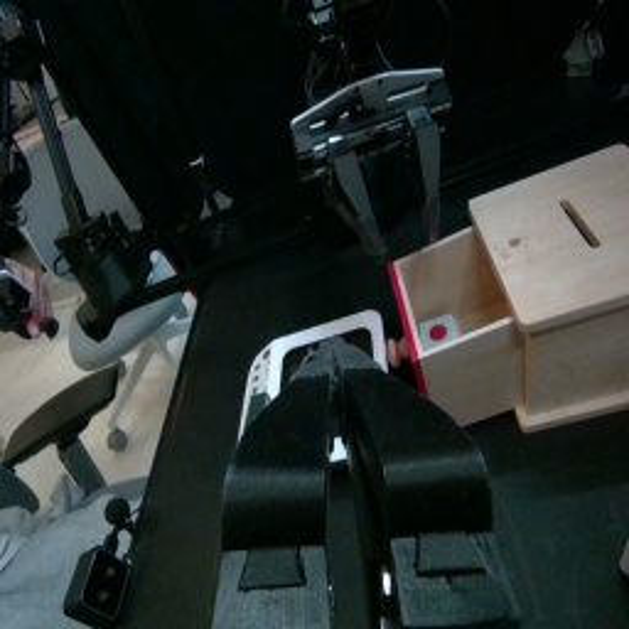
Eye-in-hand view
### Pixel 374,111 is less than 80 cm from camera, true?
A: No
B: Yes
B

### Pixel 418,55 — depth?
A: 37.8 cm
B: 73.5 cm
C: 19.4 cm
B

### What is the direct line distance between pixel 418,55 and pixel 104,246?
A: 96.3 cm
B: 147.6 cm
C: 40.9 cm
D: 62.8 cm
D

### Could you tell me how far apart pixel 313,227 and pixel 374,111 really are?
A: 18.8 cm
B: 37.1 cm
C: 9.6 cm
B

### For pixel 300,143 and pixel 104,246, whose distance to the camera is larger?
A: pixel 300,143
B: pixel 104,246
B

### Checking: how far is pixel 313,227 from my camera right now?
A: 23.1 cm
B: 40.1 cm
C: 69.7 cm
C

### How far is pixel 342,495 from where the picture was taken?
A: 18.6 cm
B: 26.4 cm
C: 37.4 cm
C

### Any idea how far pixel 300,143 is from pixel 367,126?
A: 5.8 cm
B: 27.0 cm
C: 2.7 cm
D: 12.5 cm
A

